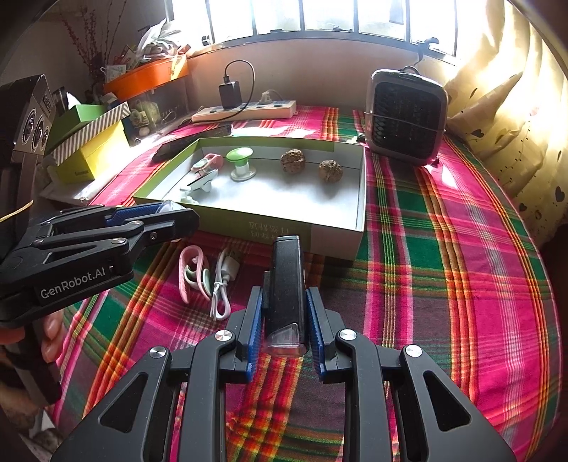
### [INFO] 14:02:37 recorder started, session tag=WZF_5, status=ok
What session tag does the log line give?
The session tag is WZF_5.

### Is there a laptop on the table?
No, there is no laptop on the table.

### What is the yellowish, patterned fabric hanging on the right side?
A curtain

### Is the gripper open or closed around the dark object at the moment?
Closed on it

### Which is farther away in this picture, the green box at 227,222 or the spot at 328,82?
the spot at 328,82

